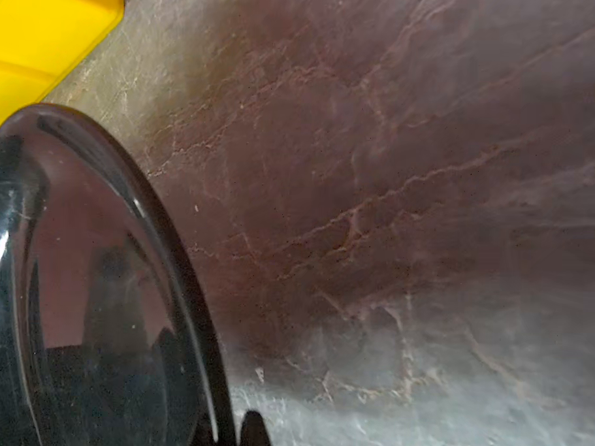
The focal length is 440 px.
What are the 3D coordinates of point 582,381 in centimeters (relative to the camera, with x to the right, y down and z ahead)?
(7.0, 3.6, 12.8)

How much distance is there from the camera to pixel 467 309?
0.14 m

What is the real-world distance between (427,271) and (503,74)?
59 mm

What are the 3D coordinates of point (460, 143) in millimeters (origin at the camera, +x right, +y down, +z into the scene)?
(48, -23, 144)

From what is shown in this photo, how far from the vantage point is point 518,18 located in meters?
0.14

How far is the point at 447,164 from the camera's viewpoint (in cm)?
14.6

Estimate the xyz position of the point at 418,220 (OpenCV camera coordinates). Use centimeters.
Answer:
(3.8, -0.1, 15.2)

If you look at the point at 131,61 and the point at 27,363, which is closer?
the point at 27,363

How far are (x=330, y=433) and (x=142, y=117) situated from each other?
186mm

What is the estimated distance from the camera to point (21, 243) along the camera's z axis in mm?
153

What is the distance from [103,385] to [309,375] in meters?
0.08

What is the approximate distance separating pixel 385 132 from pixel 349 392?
0.09m

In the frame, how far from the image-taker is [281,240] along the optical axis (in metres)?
0.19

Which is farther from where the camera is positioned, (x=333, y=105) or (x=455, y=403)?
(x=333, y=105)

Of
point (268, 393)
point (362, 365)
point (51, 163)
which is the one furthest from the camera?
point (268, 393)

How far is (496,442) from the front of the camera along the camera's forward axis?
14.0 cm

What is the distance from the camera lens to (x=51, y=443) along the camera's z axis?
16.0 centimetres

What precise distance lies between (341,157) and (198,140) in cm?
8.5

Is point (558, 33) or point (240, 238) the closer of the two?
point (558, 33)

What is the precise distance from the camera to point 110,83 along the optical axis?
275 millimetres

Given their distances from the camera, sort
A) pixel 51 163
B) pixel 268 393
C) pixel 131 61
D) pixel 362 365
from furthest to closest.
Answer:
pixel 131 61
pixel 268 393
pixel 362 365
pixel 51 163

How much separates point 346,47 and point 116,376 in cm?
13.6

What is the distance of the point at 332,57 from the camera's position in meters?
0.17
